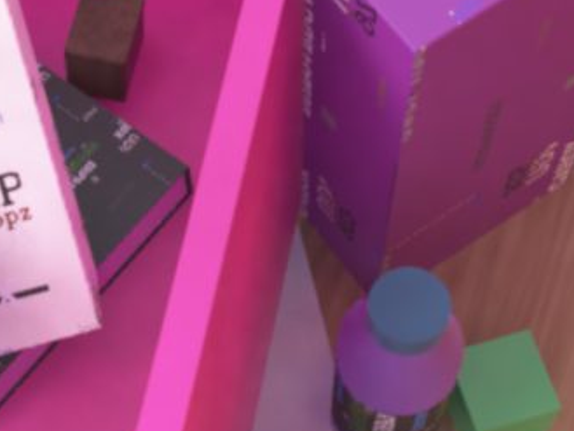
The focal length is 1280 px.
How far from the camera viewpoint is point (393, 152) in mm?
482

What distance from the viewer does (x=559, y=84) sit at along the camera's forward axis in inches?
20.64

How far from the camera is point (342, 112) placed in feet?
1.659

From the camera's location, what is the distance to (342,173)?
0.546 metres

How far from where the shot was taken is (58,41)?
0.675 m

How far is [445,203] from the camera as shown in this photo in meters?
0.554
